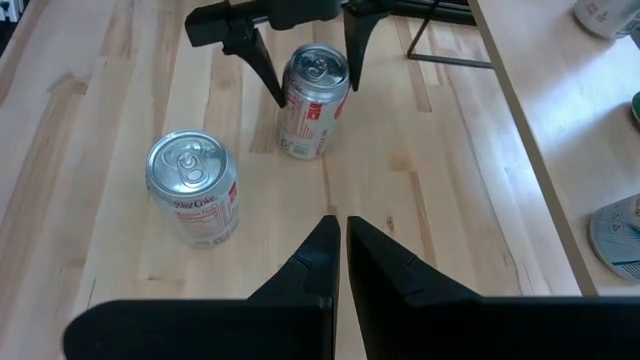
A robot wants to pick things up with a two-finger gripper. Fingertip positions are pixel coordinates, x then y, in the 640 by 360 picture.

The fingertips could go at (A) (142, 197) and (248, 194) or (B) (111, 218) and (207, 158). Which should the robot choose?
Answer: A

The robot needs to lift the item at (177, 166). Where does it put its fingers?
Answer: [[139, 201], [248, 169]]

